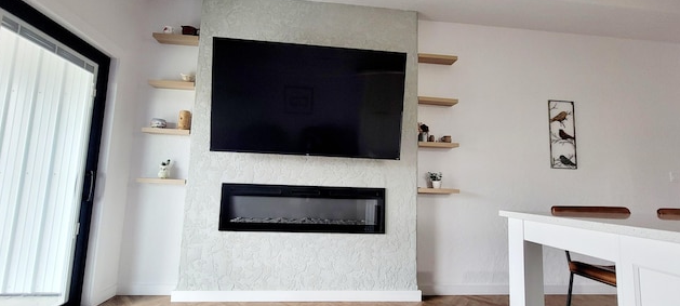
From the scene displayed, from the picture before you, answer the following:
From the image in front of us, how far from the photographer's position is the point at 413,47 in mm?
3011

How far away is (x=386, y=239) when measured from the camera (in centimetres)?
277

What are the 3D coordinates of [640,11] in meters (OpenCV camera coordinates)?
(2.73, -1.29, 2.93)

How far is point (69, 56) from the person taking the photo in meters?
2.16

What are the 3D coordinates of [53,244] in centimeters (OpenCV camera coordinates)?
(-190, 61, 214)

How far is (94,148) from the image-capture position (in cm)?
241

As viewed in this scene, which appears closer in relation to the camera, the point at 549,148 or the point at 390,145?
the point at 390,145

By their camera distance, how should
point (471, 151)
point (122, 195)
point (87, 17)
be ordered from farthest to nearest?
point (471, 151), point (122, 195), point (87, 17)

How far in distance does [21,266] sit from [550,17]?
14.9 feet

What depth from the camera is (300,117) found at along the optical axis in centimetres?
263

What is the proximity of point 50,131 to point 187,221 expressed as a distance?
108 centimetres

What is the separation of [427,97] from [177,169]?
2.33 m

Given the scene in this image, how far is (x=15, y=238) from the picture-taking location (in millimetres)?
1858

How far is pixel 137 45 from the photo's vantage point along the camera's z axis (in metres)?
2.83

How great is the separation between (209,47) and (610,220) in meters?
2.93

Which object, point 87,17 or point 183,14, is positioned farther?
point 183,14

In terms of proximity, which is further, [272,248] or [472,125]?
[472,125]

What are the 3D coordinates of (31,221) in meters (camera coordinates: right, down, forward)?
(-1.87, 0.41, 1.96)

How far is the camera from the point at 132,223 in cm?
274

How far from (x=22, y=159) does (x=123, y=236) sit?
1090 millimetres

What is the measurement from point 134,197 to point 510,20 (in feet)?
12.6

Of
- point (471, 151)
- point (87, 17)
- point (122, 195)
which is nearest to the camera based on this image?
point (87, 17)

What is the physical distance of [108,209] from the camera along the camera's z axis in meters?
2.51
